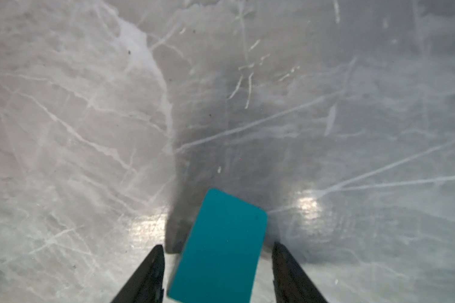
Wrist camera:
<question>Distance of the blue-grey block at [211, 285] from the lens?</question>
<answer>7 cm</answer>
